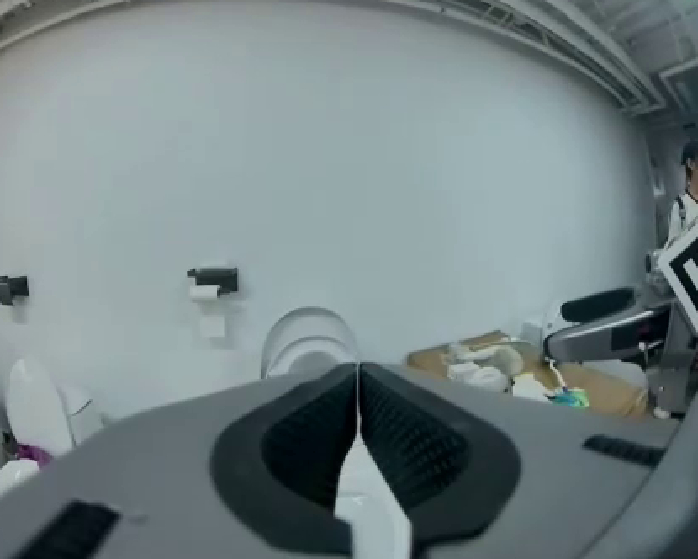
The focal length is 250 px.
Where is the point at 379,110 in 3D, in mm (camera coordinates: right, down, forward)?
(135, -752, 976)

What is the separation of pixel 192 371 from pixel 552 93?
8.979 feet

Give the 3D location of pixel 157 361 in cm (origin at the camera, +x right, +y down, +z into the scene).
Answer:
(-78.8, 36.1, 91.1)

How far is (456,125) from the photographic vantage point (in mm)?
1074

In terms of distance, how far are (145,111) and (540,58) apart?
2543 mm

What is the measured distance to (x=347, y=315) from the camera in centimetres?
106.7

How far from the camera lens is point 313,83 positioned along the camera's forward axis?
0.89 meters

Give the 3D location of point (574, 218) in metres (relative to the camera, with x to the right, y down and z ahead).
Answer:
(1.554, -0.372, 1.367)

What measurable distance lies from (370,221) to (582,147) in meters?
1.88

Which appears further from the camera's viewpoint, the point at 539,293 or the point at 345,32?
the point at 539,293

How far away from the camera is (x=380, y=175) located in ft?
3.34

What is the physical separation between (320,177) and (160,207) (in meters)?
0.65

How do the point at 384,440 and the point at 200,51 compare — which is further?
the point at 200,51

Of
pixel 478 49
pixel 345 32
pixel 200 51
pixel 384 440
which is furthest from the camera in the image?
pixel 478 49

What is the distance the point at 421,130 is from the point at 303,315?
38.13 inches

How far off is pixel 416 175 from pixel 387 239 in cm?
32.6

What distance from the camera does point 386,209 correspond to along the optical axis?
1.04 metres

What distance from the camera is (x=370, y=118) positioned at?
0.97 m

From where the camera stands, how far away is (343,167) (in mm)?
979

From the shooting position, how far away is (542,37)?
1.01 m

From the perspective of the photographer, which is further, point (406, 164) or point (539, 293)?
point (539, 293)

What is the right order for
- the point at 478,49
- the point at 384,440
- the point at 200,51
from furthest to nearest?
the point at 478,49 → the point at 200,51 → the point at 384,440

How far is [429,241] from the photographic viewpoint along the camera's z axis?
43.80 inches
